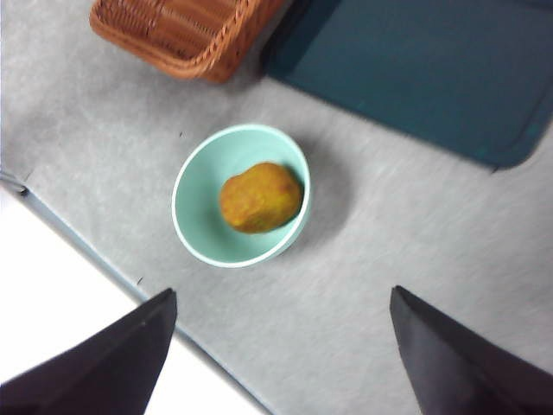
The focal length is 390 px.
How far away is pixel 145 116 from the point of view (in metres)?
0.441

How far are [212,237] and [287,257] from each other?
6.7 cm

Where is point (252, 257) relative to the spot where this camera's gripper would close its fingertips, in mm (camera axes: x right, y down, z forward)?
(-26, 11, 188)

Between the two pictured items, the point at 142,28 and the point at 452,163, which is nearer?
the point at 452,163

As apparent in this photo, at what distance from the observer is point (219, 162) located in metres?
0.344

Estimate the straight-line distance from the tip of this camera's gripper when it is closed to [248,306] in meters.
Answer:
0.224

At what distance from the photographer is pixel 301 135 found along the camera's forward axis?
0.370 m

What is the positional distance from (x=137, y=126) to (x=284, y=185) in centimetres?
21.7

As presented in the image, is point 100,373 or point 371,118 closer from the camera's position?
point 100,373

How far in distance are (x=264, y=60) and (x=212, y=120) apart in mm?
83

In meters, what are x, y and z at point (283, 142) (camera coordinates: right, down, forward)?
(0.000, -0.052, 0.313)

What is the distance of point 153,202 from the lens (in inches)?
15.82

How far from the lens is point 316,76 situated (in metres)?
0.379

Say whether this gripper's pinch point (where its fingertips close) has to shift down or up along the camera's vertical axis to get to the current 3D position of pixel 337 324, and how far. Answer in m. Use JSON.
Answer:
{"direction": "down", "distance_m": 0.064}

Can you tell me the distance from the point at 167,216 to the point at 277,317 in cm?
15.4

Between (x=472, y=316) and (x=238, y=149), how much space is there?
0.742 ft

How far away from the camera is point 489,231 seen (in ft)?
0.965

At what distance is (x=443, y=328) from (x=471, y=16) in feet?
1.138

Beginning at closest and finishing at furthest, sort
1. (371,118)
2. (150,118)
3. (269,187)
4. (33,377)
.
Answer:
1. (33,377)
2. (269,187)
3. (371,118)
4. (150,118)

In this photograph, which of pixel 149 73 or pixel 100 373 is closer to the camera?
pixel 100 373

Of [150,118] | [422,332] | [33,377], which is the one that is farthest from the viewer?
[150,118]

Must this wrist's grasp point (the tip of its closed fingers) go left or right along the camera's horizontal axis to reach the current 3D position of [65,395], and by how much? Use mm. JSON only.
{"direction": "left", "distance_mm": 40}

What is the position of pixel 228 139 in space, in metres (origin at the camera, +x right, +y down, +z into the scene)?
(-0.047, -0.057, 0.331)

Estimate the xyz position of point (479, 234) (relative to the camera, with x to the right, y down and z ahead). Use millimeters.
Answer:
(148, 21, 295)

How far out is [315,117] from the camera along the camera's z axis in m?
0.371

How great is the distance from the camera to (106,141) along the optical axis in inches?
17.63

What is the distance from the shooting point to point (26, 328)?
15.86 inches
